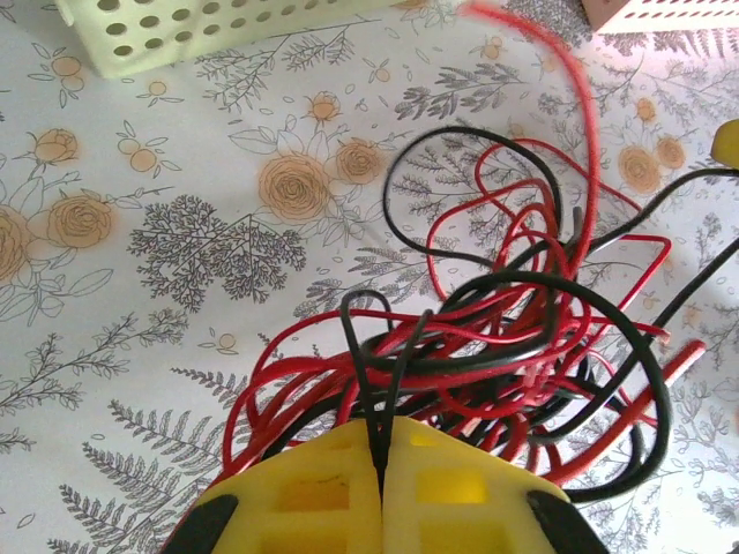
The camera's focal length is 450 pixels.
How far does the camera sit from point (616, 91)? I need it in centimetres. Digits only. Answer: 34.6
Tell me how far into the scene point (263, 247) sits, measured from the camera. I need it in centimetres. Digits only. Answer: 23.8
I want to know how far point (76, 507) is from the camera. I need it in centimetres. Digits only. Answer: 19.0
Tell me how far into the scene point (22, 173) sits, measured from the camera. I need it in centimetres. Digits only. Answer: 21.0
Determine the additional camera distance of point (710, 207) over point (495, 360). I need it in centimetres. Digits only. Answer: 23.8
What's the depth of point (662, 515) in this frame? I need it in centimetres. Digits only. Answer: 27.7
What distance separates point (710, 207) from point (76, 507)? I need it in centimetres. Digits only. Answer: 45.3
